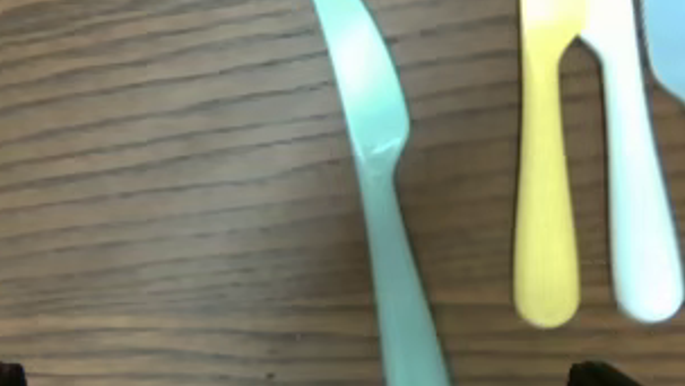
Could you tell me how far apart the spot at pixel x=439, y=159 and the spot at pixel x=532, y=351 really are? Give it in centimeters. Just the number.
7.7
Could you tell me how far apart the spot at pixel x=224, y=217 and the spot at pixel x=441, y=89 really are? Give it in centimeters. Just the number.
9.2
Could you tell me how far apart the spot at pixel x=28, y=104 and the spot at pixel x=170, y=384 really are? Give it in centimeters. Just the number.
11.9
